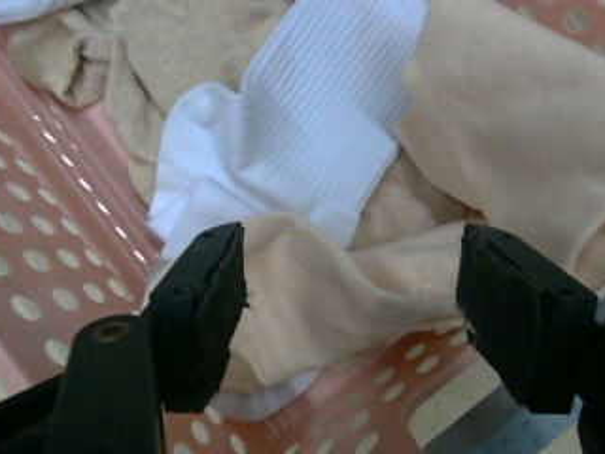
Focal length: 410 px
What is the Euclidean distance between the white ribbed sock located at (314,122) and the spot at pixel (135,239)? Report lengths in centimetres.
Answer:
Straight line: 9.1 cm.
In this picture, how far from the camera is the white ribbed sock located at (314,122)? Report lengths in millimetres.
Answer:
The depth is 165 mm.
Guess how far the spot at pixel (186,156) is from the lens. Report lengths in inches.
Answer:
I'd estimate 6.3 in.
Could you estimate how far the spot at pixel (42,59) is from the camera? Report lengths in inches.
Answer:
I'd estimate 6.9 in.
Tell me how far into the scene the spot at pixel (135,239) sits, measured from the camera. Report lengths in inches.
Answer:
Looks like 7.0 in.
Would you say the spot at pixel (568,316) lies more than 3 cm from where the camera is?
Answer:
yep
